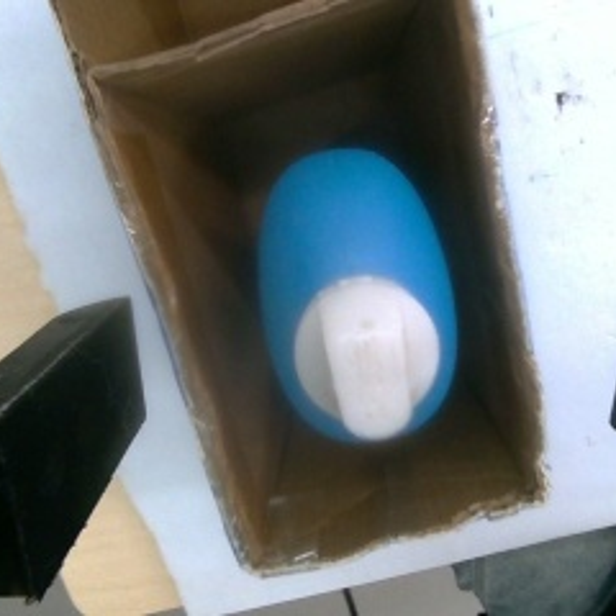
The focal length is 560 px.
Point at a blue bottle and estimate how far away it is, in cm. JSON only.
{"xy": [355, 288], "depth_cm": 12.5}
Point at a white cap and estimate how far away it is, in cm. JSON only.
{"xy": [368, 342], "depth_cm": 11.6}
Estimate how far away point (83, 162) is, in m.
0.314
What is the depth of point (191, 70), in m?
0.158
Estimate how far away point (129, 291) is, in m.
0.328
